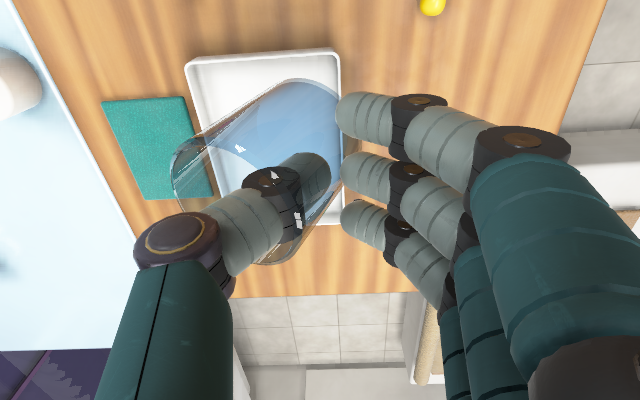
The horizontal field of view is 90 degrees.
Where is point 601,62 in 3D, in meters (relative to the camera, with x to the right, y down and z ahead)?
(0.998, -0.488, 1.138)

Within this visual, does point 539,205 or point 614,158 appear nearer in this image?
point 539,205

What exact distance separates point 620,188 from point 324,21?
1.301 metres

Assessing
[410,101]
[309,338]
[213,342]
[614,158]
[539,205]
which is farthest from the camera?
[309,338]

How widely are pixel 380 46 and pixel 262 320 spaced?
1.959 m

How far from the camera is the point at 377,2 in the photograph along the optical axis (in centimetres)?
31.8

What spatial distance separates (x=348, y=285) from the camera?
0.557 m

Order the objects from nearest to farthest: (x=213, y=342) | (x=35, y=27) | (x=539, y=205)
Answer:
(x=539, y=205) → (x=213, y=342) → (x=35, y=27)

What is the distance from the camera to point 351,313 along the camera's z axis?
6.455ft

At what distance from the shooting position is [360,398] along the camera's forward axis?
81.39 inches

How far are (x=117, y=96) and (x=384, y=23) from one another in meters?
0.312

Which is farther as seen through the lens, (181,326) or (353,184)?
(353,184)

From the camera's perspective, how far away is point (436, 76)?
35.8 centimetres

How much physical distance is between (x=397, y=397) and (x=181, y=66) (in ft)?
7.567

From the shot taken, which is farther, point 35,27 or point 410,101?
point 35,27

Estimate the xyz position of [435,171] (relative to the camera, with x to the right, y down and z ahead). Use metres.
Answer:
(0.048, -0.012, 0.133)

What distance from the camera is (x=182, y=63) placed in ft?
1.158

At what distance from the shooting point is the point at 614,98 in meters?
1.209

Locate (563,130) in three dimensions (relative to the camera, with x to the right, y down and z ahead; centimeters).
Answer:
(97.4, -27.8, 128.4)

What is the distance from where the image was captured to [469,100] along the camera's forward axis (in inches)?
14.67

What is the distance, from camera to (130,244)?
0.521 metres

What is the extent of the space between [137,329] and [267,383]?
8.096 ft

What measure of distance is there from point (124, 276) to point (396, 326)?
1819mm
